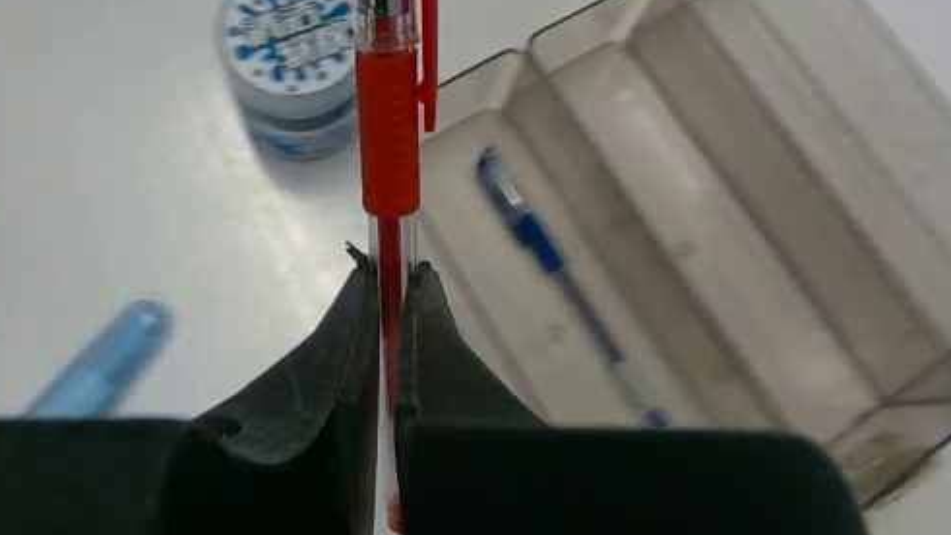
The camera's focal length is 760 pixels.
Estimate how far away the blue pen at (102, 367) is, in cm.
31.9
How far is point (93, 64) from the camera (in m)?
0.37
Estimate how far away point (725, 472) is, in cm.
3.2
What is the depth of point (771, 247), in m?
0.37
